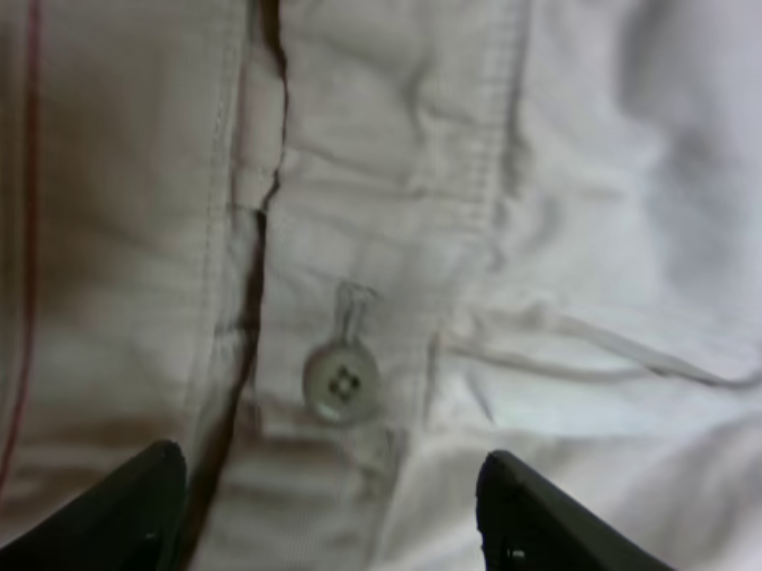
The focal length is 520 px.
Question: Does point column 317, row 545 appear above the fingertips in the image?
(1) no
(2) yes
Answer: 1

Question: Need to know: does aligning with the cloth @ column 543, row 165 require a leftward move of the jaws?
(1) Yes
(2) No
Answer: 2

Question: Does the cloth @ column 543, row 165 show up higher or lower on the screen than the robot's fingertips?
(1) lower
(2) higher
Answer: 2

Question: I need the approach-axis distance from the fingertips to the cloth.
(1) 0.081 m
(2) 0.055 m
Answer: 2

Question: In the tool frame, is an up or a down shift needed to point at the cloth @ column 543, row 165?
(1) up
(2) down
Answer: 1

